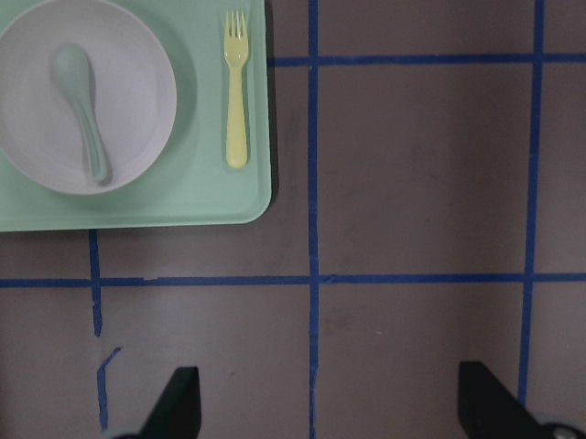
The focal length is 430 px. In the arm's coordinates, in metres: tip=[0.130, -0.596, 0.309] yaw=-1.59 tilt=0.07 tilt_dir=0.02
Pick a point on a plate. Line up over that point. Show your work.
Plate: at (135, 89)
Where the gripper would land: (309, 264)
Offset right in the picture ≈ -0.177 m
Offset up in the picture ≈ 0.190 m
Picture right, in the arm's axes = (cos(yaw), sin(yaw)) = (cos(-1.59), sin(-1.59)) = (-0.019, -1.000)
Picture up, in the arm's axes = (-sin(yaw), cos(yaw)) = (1.000, -0.019)
Move = offset right × picture right + offset up × picture up = -0.177 × (-0.019, -1.000) + 0.190 × (1.000, -0.019) = (0.193, 0.173) m
Target = tip + move = (0.130, -0.596) + (0.193, 0.173) = (0.323, -0.423) m
Distance to move = √(0.193² + 0.173²) = 0.259 m
Already lined up (within 0.02 m)? 0.259 ≥ 0.02, so no
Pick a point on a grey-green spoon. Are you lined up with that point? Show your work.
Grey-green spoon: at (70, 61)
Where the gripper would land: (309, 264)
Offset right in the picture ≈ -0.241 m
Offset up in the picture ≈ 0.218 m
Picture right, in the arm's axes = (cos(yaw), sin(yaw)) = (cos(-1.59), sin(-1.59)) = (-0.019, -1.000)
Picture up, in the arm's axes = (-sin(yaw), cos(yaw)) = (1.000, -0.019)
Move = offset right × picture right + offset up × picture up = -0.241 × (-0.019, -1.000) + 0.218 × (1.000, -0.019) = (0.223, 0.237) m
Target = tip + move = (0.130, -0.596) + (0.223, 0.237) = (0.353, -0.359) m
Distance to move = √(0.223² + 0.237²) = 0.325 m
Lined up (within 0.02 m)? 0.325 ≥ 0.02, so no
